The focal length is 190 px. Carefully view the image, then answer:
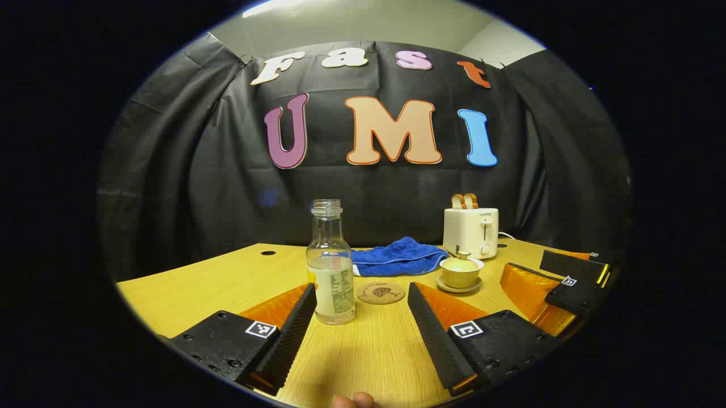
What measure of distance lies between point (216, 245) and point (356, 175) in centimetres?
72.1

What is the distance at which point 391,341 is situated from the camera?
6.66 inches

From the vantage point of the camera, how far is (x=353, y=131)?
0.592 m

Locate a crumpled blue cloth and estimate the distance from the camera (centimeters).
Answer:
[397, 255], 45.9 centimeters

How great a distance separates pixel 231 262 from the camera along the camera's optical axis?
0.437 m

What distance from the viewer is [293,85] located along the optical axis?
586mm

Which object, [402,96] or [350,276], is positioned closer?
[350,276]

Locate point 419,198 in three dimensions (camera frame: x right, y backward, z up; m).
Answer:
(0.200, -0.613, 0.037)

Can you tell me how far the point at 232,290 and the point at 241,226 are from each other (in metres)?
0.437

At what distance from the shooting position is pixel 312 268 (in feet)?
0.665

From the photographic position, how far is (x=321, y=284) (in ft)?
0.653

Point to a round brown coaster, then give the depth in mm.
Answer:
[380,292], 312 mm

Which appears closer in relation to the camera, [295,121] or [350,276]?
[350,276]

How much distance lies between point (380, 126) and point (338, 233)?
1.721 ft

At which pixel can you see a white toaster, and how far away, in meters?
(470, 232), 0.417 meters

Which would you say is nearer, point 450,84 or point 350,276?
point 350,276

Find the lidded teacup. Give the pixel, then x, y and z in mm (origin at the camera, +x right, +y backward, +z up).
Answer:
(460, 271), at (179, -277, -132)

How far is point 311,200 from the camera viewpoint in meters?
0.624

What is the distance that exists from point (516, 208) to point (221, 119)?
4.684ft

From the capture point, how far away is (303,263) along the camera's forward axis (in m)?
0.485

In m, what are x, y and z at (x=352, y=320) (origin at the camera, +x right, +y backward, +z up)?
(-0.015, -0.224, -0.194)
